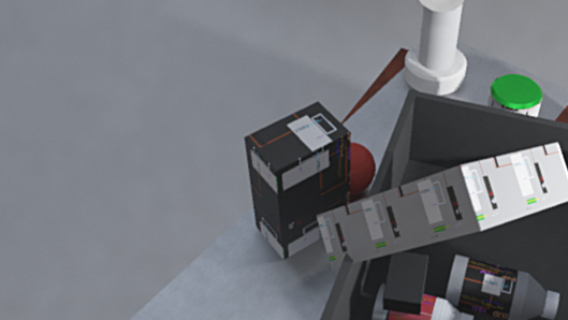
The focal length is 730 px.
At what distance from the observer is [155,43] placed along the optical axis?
259.3 cm

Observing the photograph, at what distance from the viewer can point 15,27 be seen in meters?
2.69

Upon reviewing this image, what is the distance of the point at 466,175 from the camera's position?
24.42 inches

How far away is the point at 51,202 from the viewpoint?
212.6 centimetres

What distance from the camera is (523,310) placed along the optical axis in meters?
0.78

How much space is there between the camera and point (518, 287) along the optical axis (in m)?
0.78

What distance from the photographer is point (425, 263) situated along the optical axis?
78.7 centimetres

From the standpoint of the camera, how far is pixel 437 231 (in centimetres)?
65.1
